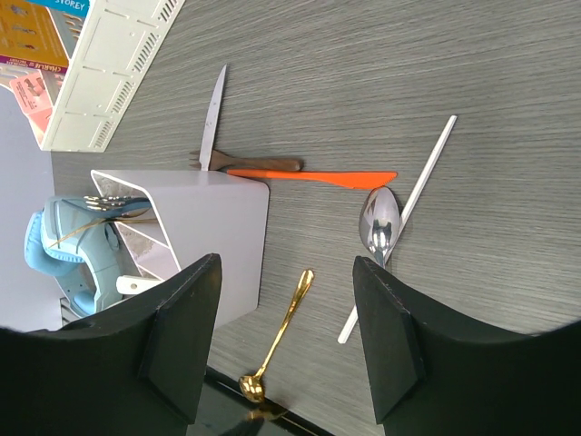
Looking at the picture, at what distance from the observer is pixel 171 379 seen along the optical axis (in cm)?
8.8

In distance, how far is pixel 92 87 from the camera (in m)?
0.448

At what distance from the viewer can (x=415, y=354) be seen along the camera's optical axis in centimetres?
7.4

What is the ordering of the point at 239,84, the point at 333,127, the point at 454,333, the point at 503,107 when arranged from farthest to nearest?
the point at 239,84 > the point at 333,127 > the point at 503,107 > the point at 454,333

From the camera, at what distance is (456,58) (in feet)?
0.786

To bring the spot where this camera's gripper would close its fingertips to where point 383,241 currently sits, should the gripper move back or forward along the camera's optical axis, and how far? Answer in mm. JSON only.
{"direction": "forward", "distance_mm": 126}

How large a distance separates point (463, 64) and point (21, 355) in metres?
0.272

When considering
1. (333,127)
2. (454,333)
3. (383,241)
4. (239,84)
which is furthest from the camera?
(239,84)

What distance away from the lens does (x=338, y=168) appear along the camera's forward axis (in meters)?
0.307

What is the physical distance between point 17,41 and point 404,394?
572 millimetres

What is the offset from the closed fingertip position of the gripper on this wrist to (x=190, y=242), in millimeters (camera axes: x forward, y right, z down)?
(141, -80, 2)

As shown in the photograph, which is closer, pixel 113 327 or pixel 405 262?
pixel 113 327

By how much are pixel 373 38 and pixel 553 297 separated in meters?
0.220

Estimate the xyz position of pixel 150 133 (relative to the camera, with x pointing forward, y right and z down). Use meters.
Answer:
(0.480, -0.192, -0.115)

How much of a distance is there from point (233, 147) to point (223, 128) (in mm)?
26

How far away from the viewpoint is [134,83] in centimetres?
47.5

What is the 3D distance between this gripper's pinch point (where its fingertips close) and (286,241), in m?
0.204

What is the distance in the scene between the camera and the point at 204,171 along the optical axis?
40.8 centimetres

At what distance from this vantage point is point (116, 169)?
0.549m

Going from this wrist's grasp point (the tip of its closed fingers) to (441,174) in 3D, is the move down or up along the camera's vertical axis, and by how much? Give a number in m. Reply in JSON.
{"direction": "up", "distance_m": 0.049}

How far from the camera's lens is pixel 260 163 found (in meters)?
0.353

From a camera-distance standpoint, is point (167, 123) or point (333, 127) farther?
point (167, 123)

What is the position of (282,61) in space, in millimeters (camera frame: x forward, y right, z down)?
(329, -8, -145)

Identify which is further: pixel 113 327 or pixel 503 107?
pixel 503 107

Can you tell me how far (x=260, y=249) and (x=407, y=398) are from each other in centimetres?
29.4

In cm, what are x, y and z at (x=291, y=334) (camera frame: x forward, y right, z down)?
(36.4, 0.0, 12.0)

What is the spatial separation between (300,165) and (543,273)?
200 millimetres
